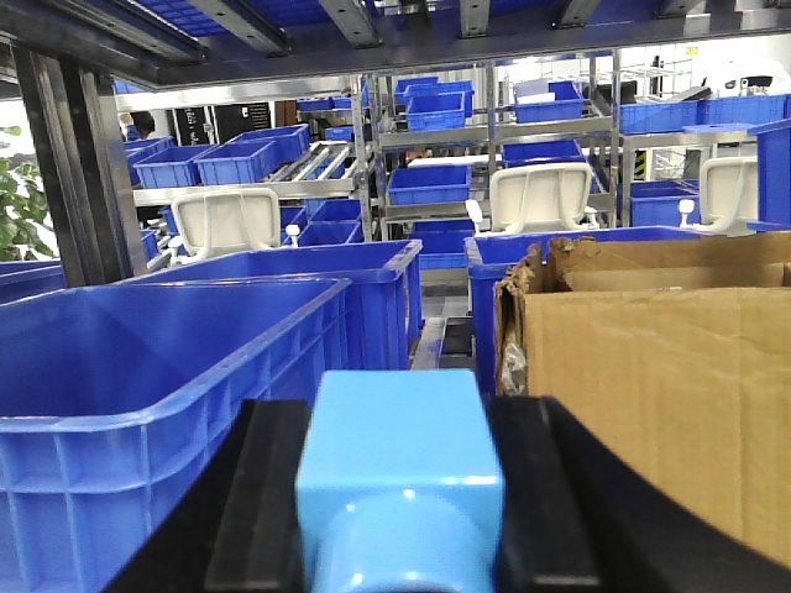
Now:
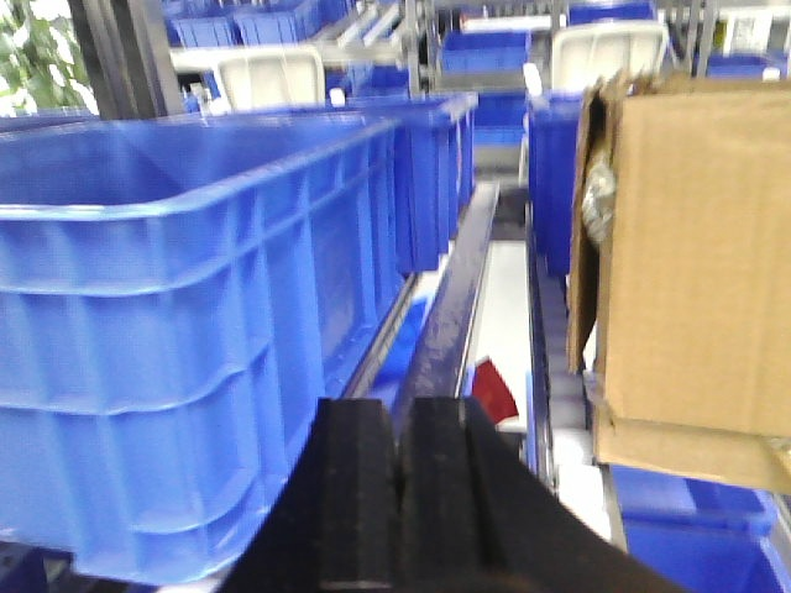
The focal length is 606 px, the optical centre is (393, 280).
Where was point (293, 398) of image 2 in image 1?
hidden
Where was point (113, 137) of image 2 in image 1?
[81, 301]
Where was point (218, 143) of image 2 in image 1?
[182, 303]
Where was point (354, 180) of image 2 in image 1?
[309, 346]
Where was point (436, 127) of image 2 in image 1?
[384, 282]
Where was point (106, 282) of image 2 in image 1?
[97, 479]
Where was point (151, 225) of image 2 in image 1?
[138, 430]
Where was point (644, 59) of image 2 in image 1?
[572, 194]
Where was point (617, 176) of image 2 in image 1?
[526, 354]
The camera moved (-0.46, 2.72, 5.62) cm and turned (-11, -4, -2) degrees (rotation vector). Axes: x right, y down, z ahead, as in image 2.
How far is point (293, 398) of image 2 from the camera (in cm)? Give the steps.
Match in image 1: hidden, so can't triangulate
Depth ≈ 33.5 cm
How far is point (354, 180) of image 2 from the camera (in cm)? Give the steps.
Match in image 1: (309, 346)
Lens distortion: small
Corrected for the turn = (309, 346) rotated by (11, 4, 2) degrees = (352, 227)
Disparity in y = 227 - 180 = 47 px
Pixels from centre = 227 - 280 = -53 px
Depth = (focal length × move down - pixels from centre × move ahead) / disparity = (606 × 2.72 - (-53) × 5.62) / 47 = (1648.32 - (-297.86)) / 47 = 1946.18 / 47 = 41.4 cm
